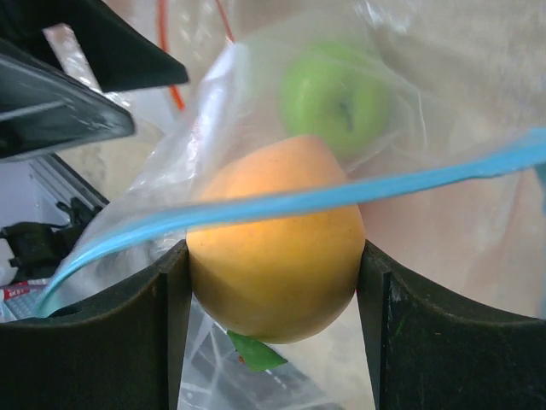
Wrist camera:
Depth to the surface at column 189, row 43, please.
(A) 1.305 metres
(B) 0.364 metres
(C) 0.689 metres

B

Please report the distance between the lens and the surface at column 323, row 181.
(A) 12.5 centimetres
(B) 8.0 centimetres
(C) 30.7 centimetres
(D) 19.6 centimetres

A

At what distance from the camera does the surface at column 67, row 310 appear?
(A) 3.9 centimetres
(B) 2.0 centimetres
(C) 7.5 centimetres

C

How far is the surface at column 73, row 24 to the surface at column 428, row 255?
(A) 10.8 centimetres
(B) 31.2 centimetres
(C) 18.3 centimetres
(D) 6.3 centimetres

B

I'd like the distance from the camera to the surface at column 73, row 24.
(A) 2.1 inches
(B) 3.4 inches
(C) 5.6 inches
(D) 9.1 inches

D

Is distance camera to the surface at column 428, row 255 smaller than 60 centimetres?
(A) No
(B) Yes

B

